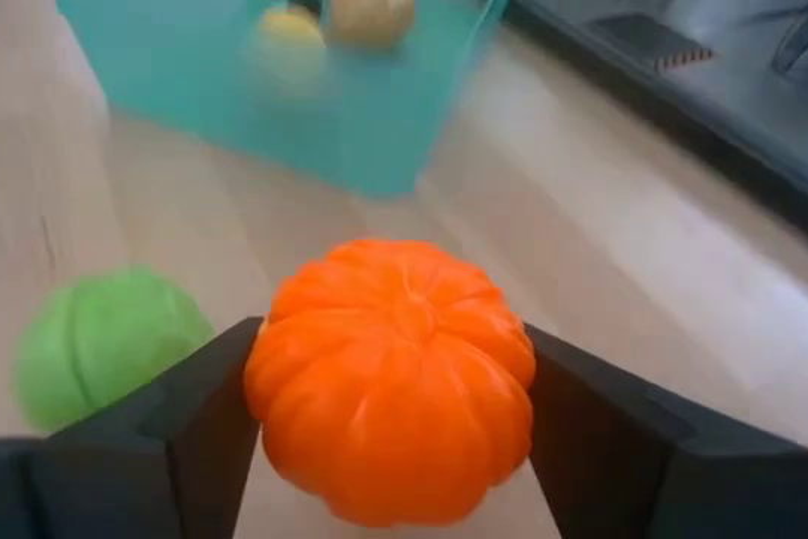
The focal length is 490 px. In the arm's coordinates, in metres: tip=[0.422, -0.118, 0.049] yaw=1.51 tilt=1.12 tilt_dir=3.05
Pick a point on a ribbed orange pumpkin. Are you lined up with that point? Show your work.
Ribbed orange pumpkin: at (388, 379)
Going straight down, the gripper lands at: (388, 347)
Error right in the picture ≈ -0.006 m
Error up in the picture ≈ -0.023 m
Picture right, in the arm's axes = (cos(yaw), sin(yaw)) = (cos(1.51), sin(1.51)) = (0.061, 0.998)
Picture up, in the arm's axes = (-sin(yaw), cos(yaw)) = (-0.998, 0.061)
Move = error right · picture right + error up · picture up = -0.006 · (0.061, 0.998) + (-0.023) · (-0.998, 0.061) = (0.023, -0.007) m
New position = tip + move = (0.422, -0.118) + (0.023, -0.007) = (0.445, -0.125) m
Length of the move = √(0.023² + (-0.007)²) = 0.024 m
Lined up (within 0.02 m)? 0.024 ≥ 0.02, so no
